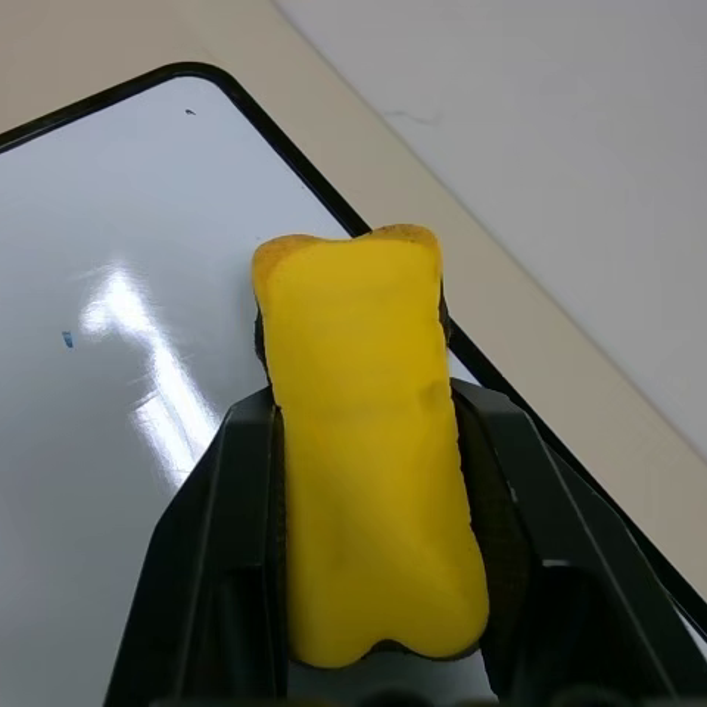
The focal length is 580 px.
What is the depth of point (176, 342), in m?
0.114
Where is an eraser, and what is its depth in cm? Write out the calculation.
Pixel: (370, 472)
Endpoints: (350, 241), (391, 640)
Span in pixels = √((391 - 350)² + (640 - 241)²) = 401 px
Real span ≈ 5.7 cm
Distance from the camera = focal length · real span / span in pixels = 580 · 5.7 / 401 = 8.2 cm
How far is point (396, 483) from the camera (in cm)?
7.4
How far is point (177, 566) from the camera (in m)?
0.061
